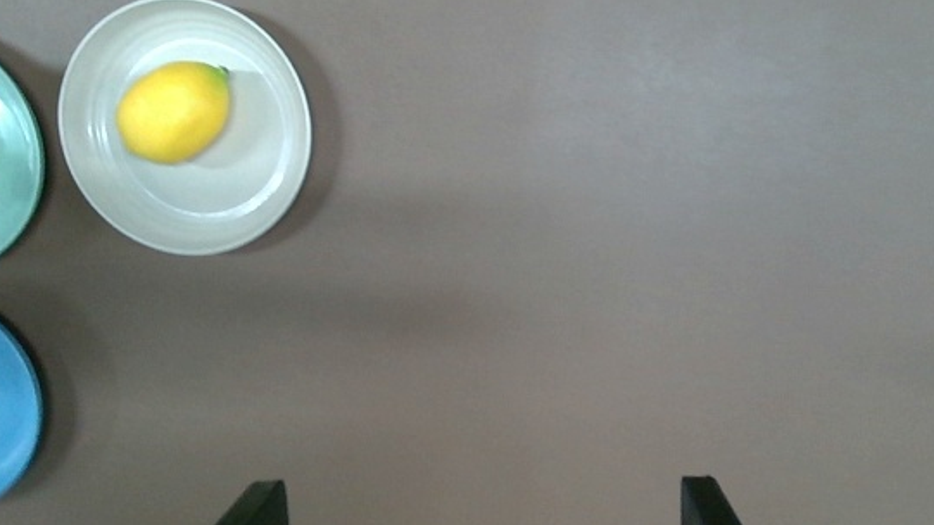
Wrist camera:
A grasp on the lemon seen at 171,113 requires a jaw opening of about 8 cm.
